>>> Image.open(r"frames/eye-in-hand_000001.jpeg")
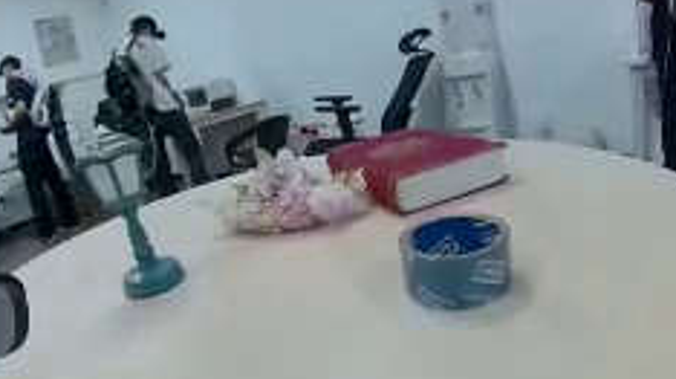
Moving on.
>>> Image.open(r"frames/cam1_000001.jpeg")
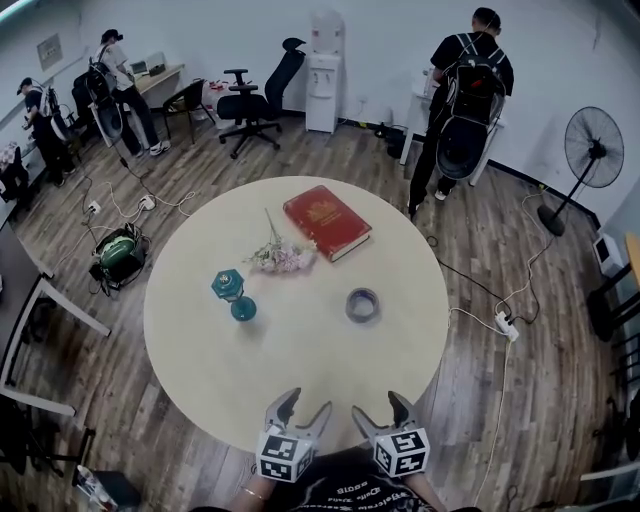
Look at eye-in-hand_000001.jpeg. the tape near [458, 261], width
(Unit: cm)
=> Around 8.4 cm
